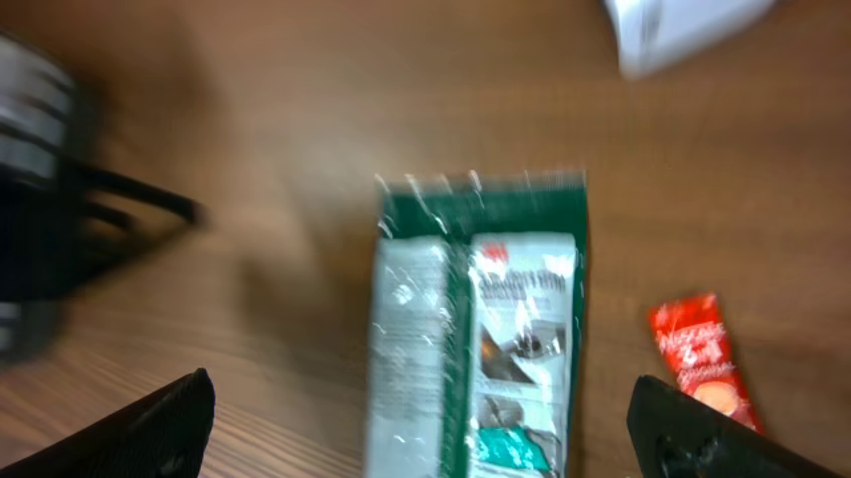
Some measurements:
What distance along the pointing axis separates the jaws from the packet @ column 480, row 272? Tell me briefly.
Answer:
166 millimeters from the fingertips.
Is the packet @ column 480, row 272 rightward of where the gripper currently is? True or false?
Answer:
true
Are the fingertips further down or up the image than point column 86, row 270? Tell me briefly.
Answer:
In the image, the fingertips appear further down.
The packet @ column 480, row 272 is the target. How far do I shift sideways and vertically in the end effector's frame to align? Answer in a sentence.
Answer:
The gripper should go 36 millimeters right and 61 millimeters down.
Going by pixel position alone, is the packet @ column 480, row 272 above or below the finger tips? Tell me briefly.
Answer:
In the picture, the packet @ column 480, row 272 is above the finger tips.
